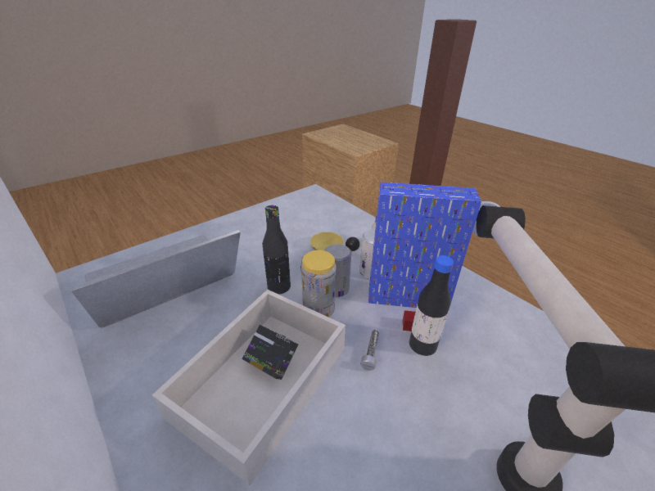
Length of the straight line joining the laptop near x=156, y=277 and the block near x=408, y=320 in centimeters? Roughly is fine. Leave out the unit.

55

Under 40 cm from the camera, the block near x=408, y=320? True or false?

False.

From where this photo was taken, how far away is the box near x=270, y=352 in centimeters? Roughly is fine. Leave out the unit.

68

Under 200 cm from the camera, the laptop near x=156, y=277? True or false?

True.

